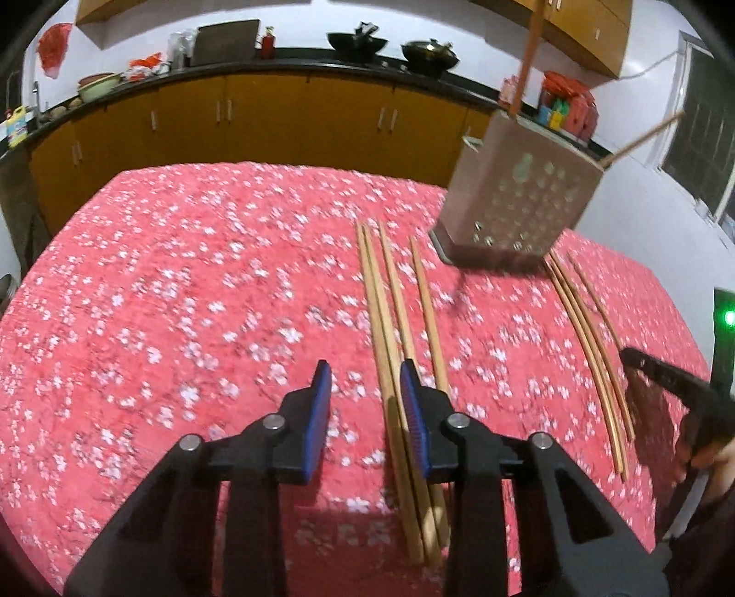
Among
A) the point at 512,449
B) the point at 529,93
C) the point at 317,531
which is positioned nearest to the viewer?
the point at 512,449

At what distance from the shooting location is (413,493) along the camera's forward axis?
121 mm

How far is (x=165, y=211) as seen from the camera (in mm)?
236

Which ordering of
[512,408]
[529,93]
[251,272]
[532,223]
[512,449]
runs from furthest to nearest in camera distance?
[529,93]
[532,223]
[251,272]
[512,408]
[512,449]

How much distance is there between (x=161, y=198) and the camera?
0.825 ft

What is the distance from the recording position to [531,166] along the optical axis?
0.18 meters

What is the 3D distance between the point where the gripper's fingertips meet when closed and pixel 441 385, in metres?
0.06

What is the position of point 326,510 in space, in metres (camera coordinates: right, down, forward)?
(-0.019, 0.102, 0.107)

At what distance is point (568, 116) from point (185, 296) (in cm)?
223.3

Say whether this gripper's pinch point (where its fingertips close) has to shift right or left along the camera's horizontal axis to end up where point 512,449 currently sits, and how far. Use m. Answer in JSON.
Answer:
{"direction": "right", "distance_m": 0.044}

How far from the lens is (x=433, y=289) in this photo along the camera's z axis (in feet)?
0.75

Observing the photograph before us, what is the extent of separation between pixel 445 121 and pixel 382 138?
32.7 cm

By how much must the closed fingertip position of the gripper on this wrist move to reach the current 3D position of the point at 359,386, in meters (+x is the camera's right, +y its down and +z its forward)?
(-0.003, 0.016, 0.028)

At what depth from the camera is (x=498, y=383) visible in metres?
0.18

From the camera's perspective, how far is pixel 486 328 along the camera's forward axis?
209 mm

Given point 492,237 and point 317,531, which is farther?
point 492,237

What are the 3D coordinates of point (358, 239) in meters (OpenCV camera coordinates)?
(-0.007, -0.054, 0.253)

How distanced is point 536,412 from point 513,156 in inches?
7.40

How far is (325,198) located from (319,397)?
0.25 meters

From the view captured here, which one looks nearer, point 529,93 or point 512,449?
point 512,449

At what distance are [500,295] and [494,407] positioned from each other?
0.12 metres

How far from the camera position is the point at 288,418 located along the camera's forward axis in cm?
7.8

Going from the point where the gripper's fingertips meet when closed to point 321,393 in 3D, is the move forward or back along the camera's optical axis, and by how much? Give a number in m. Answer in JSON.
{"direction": "back", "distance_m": 0.035}

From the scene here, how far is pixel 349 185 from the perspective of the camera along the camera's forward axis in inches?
12.77

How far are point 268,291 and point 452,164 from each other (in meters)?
1.44

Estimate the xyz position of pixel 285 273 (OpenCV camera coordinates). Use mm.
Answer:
(-62, -20, 208)
